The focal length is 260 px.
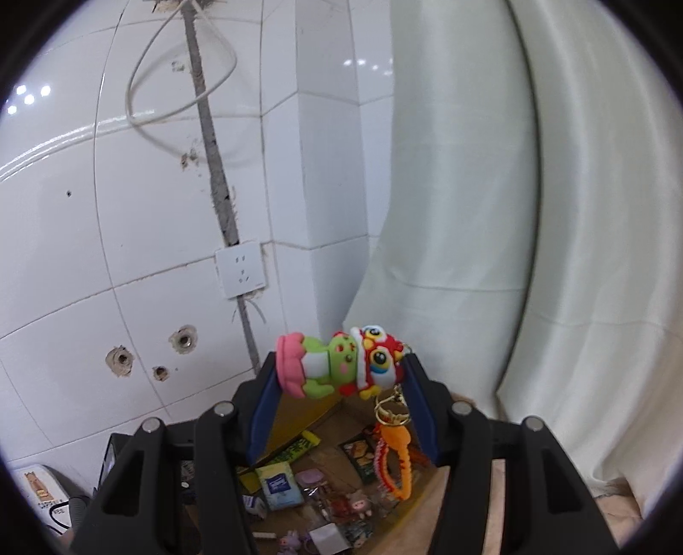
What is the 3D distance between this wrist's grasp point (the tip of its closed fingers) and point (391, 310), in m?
0.197

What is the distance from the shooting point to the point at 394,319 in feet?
1.046

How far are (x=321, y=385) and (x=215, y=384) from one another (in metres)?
0.459

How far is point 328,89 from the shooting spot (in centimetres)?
32.7

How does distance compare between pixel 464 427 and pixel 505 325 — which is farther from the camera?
pixel 505 325

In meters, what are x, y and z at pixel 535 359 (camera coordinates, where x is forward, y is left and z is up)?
(0.228, -0.217, -0.078)

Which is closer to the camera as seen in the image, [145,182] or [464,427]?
[464,427]

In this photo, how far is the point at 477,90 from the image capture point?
0.157 m

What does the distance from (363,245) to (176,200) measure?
333 mm

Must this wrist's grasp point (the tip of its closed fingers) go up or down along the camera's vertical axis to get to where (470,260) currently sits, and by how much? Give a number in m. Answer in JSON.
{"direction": "up", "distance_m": 0.066}

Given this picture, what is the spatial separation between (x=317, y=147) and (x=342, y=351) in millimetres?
344

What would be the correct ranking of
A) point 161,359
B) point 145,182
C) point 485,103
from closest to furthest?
point 485,103, point 145,182, point 161,359

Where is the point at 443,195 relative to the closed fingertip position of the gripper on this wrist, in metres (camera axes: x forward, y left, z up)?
(0.092, -0.093, 0.125)

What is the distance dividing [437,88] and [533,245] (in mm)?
178

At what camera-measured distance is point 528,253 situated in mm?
212

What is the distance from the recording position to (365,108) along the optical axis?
369 mm

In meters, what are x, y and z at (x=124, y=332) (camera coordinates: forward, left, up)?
(0.322, 0.368, -0.071)

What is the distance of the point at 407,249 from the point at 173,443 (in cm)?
25.4

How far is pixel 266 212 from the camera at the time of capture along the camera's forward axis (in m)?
0.457

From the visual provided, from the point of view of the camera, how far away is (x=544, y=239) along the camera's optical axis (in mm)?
188

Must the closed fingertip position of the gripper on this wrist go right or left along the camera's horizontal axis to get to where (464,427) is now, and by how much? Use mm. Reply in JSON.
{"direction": "right", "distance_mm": 36}

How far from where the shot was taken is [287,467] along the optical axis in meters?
0.321

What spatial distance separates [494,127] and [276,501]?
509 millimetres

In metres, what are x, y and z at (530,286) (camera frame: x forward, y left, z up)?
(0.221, -0.195, 0.004)

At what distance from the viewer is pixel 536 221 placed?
19.5 centimetres

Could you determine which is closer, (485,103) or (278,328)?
(485,103)

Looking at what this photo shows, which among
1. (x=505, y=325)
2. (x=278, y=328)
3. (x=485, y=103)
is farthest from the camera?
(x=278, y=328)
